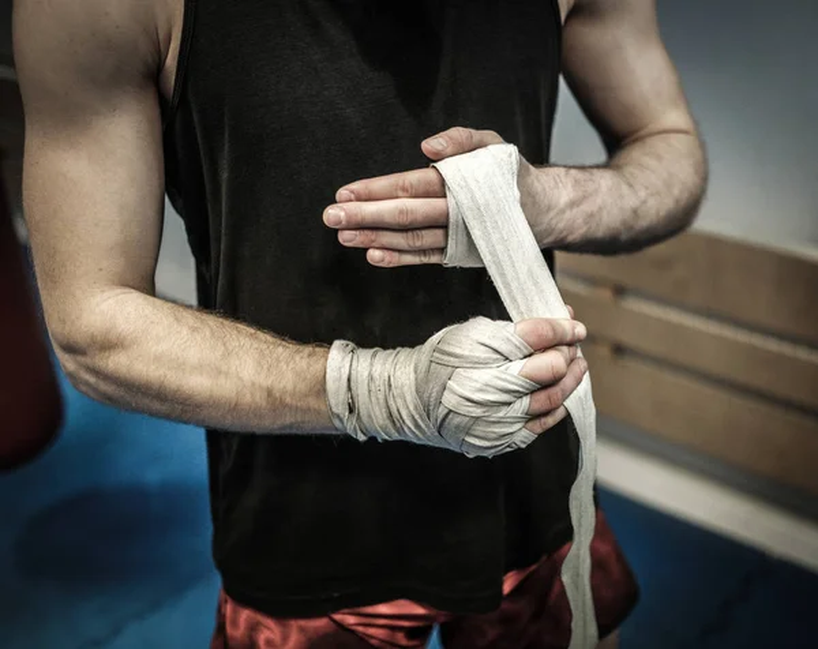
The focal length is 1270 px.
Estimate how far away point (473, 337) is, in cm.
89.2
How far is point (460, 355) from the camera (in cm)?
89.2
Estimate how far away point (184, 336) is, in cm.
95.1
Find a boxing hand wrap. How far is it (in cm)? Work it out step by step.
Position in the image: (436, 390)
Edges: (327, 390), (537, 387)
Span in pixels = sqrt((537 - 327)^2 + (390 - 387)^2) = 210 px
Physical span: about 15.0 cm
Depth = focal length * physical span / span in pixels = 1270 * 15.0 / 210 = 90.7 cm
